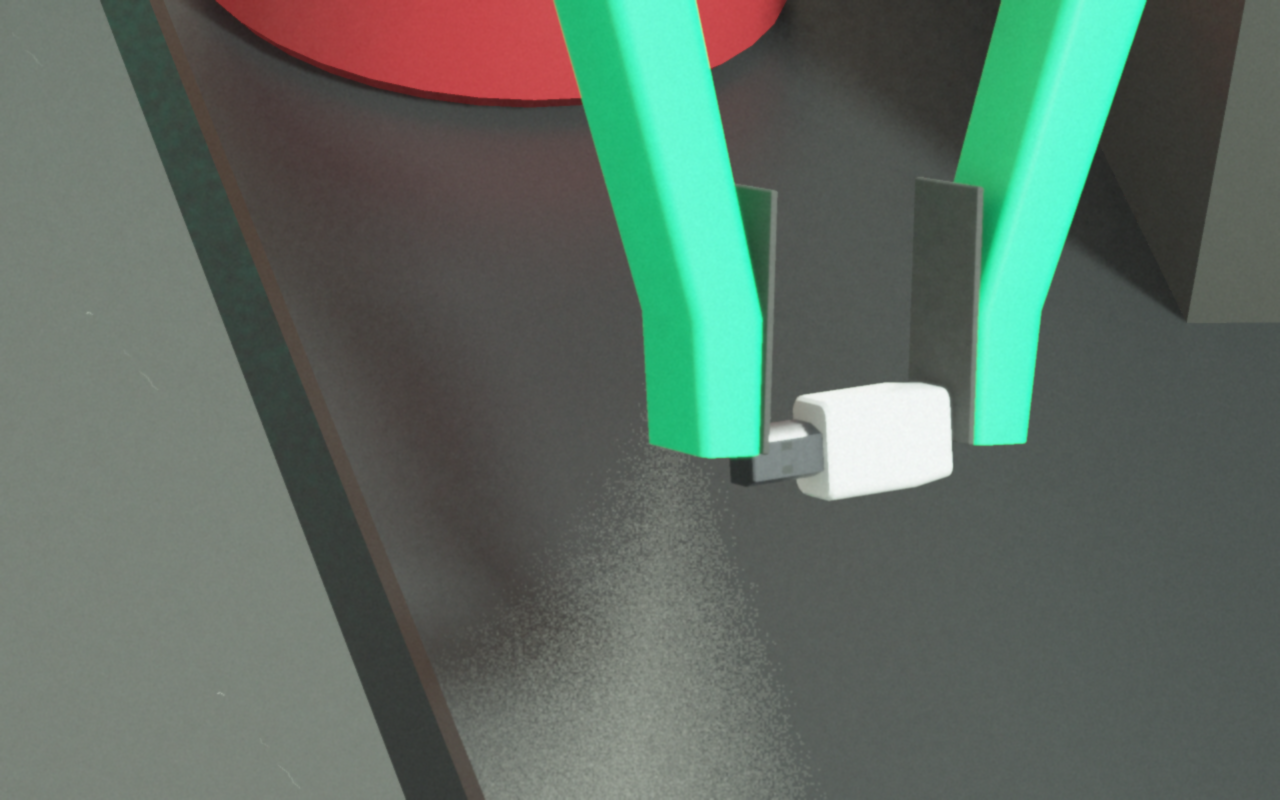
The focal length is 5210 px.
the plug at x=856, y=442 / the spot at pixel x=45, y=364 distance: 145.8 centimeters
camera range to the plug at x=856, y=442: 76.3 centimeters
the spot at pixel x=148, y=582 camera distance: 206.5 centimeters
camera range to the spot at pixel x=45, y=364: 219.3 centimeters
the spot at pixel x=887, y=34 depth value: 105.4 centimeters
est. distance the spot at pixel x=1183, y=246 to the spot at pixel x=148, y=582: 113.8 centimeters
